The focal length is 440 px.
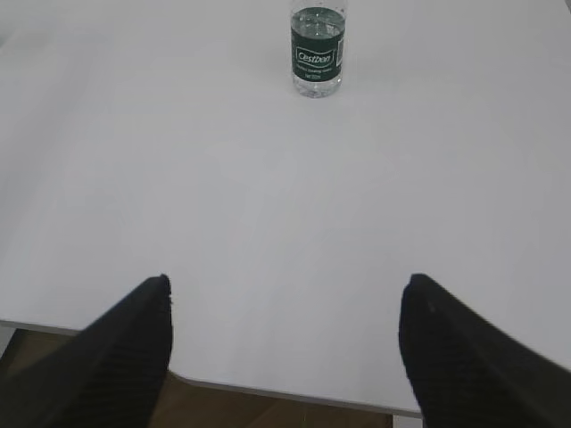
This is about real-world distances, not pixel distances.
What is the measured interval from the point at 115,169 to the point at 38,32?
295mm

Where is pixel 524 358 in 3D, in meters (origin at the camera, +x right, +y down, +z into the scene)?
(0.041, 0.028, 0.077)

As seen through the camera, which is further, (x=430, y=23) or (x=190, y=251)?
(x=430, y=23)

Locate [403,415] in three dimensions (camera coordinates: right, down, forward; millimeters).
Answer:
(83, 154, 314)

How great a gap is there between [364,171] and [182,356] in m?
0.242

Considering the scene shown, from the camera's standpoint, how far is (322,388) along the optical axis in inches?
12.54

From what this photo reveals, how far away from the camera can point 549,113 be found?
48.3 cm

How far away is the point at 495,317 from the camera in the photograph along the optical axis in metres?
0.346

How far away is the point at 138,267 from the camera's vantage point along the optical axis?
381mm

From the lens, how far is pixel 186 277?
375mm

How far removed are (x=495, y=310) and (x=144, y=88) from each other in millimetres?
440

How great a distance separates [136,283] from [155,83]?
0.268m

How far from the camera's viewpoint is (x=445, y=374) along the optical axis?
3.56 inches

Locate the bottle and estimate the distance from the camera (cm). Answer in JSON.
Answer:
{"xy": [316, 48], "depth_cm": 45.8}

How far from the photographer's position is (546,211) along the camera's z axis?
0.405 m

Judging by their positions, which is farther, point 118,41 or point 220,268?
point 118,41

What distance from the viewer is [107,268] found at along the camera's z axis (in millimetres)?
381
